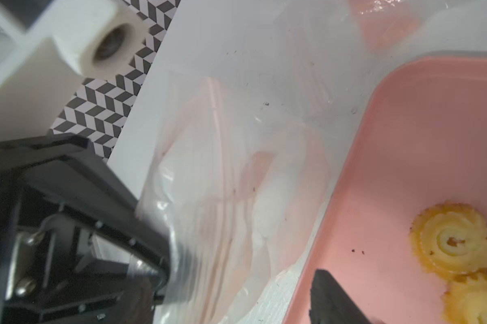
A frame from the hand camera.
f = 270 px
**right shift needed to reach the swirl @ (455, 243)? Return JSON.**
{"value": true}

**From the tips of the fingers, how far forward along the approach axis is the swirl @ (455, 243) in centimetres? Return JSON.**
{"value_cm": 5.0}

